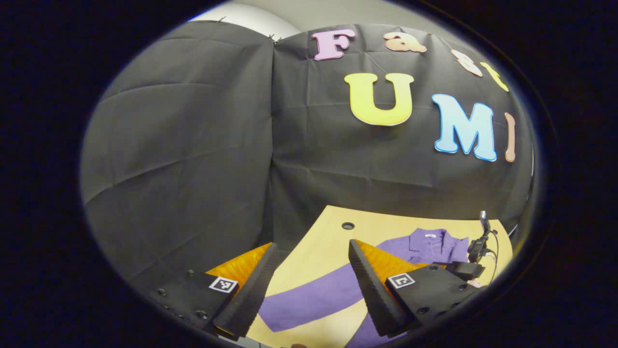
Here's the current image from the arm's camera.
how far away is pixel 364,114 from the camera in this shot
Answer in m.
Somewhere near 0.734 m.
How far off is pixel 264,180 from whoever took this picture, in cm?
Its depth is about 102.7 cm.
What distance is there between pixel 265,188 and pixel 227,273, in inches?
It comes to 39.4 in.
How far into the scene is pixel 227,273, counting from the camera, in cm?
I'd estimate 7.7 cm.
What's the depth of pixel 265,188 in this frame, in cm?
Approximately 104.6 cm.
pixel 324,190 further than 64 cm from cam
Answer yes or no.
yes
